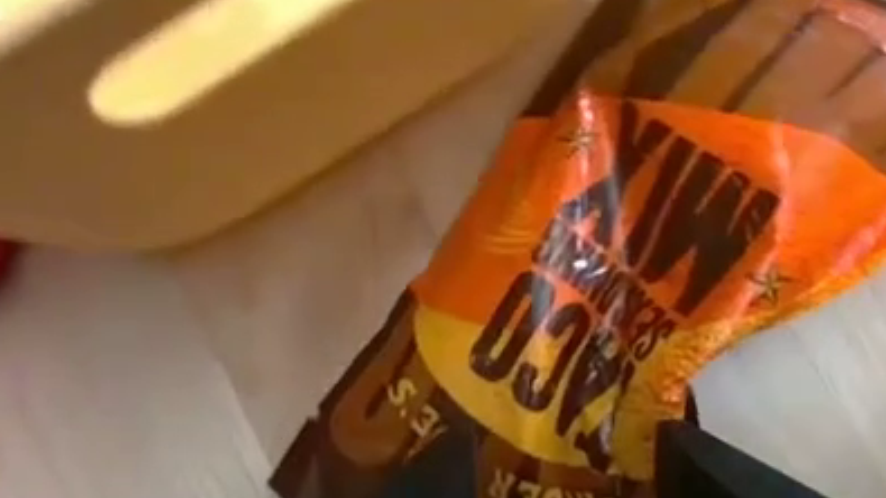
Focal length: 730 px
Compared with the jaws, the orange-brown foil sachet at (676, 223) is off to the right.
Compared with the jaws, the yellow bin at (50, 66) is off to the left.
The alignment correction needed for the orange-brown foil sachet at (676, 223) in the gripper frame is 1.5 cm right and 3.4 cm up.
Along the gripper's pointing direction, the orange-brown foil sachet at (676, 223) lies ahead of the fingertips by 0.6 cm.
